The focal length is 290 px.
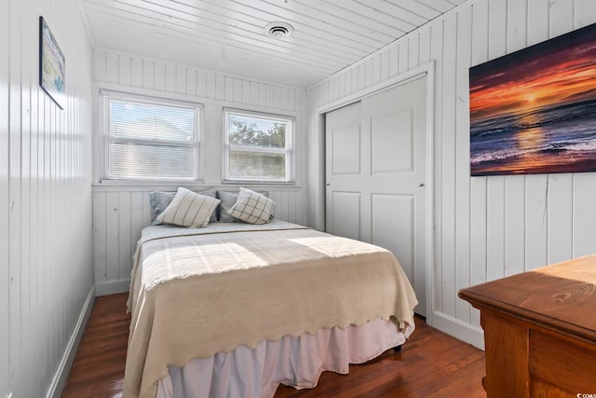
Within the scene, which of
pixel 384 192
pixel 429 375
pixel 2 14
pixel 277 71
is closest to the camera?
pixel 2 14

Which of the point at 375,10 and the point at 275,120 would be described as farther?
the point at 275,120

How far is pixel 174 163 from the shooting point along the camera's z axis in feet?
10.8

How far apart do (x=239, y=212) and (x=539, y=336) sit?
270 centimetres

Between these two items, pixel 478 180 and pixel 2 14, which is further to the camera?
pixel 478 180

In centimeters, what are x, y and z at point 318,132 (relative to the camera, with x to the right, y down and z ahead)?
(26, -86, 380)

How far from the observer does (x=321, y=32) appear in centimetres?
255

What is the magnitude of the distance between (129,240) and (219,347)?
87.2 inches

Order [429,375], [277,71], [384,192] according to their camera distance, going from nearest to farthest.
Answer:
[429,375], [384,192], [277,71]

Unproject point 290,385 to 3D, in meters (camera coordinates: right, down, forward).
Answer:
(-0.04, 1.00, 1.57)

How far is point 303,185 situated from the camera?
13.2ft

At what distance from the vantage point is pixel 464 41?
214cm

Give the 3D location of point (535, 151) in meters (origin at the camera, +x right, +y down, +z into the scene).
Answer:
(1.42, -0.28, 1.75)

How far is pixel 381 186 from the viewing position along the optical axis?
2924 mm

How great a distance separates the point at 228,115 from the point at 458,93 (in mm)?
2472

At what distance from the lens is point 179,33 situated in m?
2.56

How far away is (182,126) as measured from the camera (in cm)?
333

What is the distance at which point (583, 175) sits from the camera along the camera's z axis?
1.59m

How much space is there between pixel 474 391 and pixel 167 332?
5.24 feet

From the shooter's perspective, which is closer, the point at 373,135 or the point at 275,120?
the point at 373,135

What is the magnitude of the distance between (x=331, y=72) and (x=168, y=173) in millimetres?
2213

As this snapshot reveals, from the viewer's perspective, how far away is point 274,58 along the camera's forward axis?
10.1ft

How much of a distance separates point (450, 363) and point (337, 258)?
985mm
